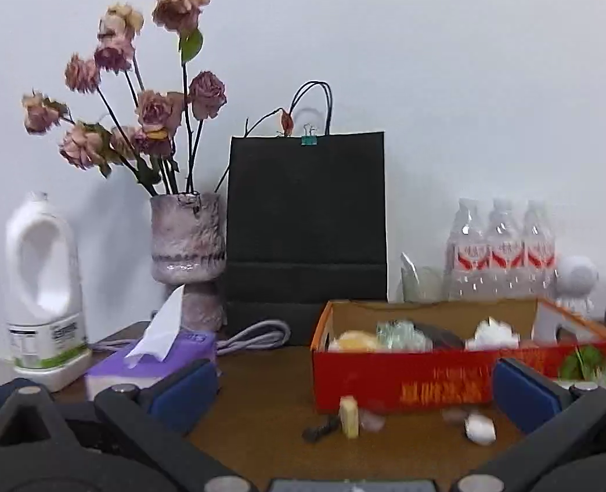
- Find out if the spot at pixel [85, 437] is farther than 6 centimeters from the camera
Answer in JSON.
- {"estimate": true}
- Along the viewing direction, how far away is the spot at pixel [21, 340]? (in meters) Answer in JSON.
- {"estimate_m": 0.434}
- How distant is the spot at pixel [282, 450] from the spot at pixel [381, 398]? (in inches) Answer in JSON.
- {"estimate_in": 4.6}
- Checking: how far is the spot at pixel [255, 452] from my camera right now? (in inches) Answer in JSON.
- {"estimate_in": 13.8}
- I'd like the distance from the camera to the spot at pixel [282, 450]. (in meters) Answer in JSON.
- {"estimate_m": 0.351}
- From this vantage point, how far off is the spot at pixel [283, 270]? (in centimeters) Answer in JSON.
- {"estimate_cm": 66.9}
